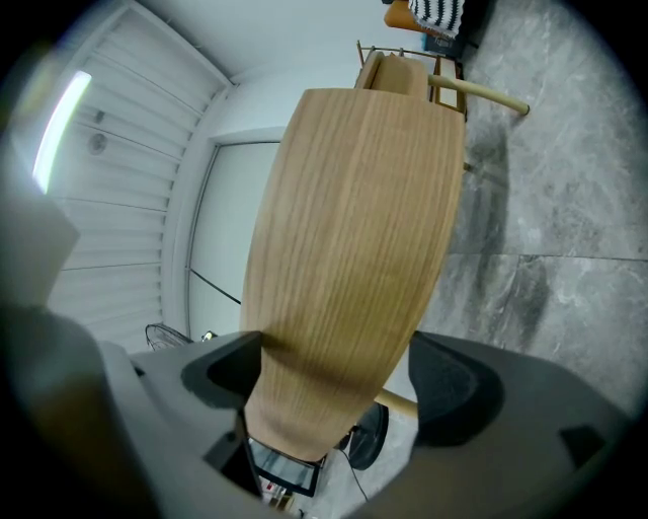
Operator: 9 ft: is the spot at pixel column 199, row 155 farther than that from the camera? True or false?
Robot: False.
Operator: Which is closer to where the photo was taken from, the spot at pixel column 262, row 126 or the spot at pixel column 207, row 136?
Robot: The spot at pixel column 262, row 126.
Operator: Which is farther out, the spot at pixel column 190, row 230 or the spot at pixel column 253, row 136?
Robot: The spot at pixel column 190, row 230.
Operator: How far into the scene is the spot at pixel column 248, row 209, counting from the camera, in feet?
Robot: 4.7 ft.
